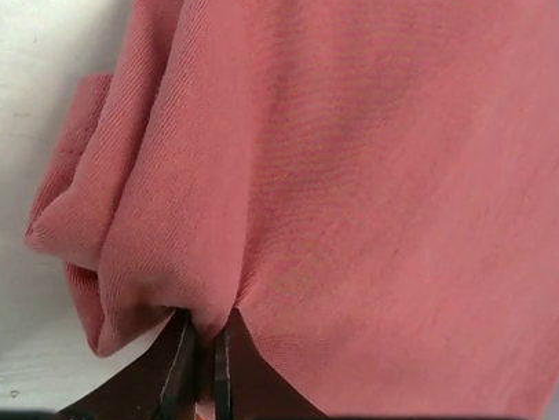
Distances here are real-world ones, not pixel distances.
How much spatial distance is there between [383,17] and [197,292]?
0.343ft

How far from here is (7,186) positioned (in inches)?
5.10

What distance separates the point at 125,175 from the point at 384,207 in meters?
0.094

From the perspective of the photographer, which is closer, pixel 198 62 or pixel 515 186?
pixel 198 62

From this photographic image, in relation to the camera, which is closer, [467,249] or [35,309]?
[35,309]

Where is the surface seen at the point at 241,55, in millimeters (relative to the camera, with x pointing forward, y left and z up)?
(150, 11, 41)

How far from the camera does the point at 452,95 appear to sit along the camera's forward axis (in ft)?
0.648

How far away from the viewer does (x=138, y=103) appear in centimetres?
12.8

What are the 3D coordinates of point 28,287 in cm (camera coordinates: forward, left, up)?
(13.7, 6.7, -2.0)

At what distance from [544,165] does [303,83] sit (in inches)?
5.59

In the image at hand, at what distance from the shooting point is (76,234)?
121mm

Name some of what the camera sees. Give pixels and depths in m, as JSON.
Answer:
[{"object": "rose-red t-shirt", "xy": [369, 168], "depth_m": 0.180}]

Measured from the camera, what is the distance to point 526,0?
0.210 m

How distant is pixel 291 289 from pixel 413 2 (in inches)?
3.92

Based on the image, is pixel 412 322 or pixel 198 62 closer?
pixel 198 62

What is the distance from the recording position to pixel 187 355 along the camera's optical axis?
0.114 meters

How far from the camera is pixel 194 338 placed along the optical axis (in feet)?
0.428

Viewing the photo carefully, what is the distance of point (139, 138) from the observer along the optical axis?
0.129 meters
